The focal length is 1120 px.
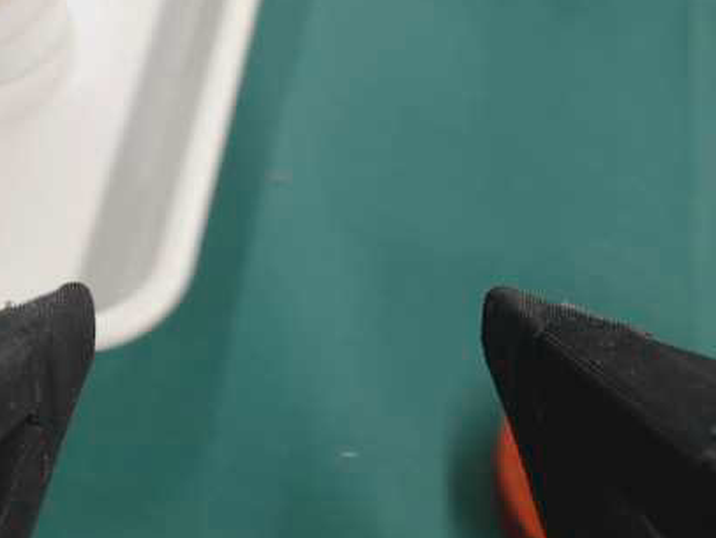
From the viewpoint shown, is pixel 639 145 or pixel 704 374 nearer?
pixel 704 374

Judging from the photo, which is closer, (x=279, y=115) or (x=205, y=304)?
(x=205, y=304)

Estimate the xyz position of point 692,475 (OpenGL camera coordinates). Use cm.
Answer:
(3.0, -1.8, -10.2)

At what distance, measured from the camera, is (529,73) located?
418 millimetres

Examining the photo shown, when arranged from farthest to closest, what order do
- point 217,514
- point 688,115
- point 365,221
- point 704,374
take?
1. point 688,115
2. point 365,221
3. point 217,514
4. point 704,374

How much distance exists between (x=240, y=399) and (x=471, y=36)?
0.171m

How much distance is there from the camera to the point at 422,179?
1.279ft

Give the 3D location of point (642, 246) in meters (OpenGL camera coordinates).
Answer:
(0.095, 0.008, -0.384)

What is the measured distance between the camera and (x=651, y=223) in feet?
1.276

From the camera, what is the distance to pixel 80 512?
1.052ft

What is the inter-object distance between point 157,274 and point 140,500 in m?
0.067

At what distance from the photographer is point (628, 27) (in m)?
0.433

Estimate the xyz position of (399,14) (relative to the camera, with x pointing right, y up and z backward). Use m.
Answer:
(0.016, 0.096, -0.427)

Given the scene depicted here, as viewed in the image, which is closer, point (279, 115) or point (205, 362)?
point (205, 362)

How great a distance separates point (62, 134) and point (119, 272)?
60 mm

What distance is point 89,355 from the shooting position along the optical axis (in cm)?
16.5

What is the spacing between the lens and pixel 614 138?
0.406 m

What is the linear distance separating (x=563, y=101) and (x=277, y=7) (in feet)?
0.367

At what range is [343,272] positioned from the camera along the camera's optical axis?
369mm

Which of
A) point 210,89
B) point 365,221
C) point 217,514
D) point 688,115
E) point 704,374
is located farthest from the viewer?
point 688,115

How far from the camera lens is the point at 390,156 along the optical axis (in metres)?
0.394

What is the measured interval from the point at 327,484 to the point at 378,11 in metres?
0.188
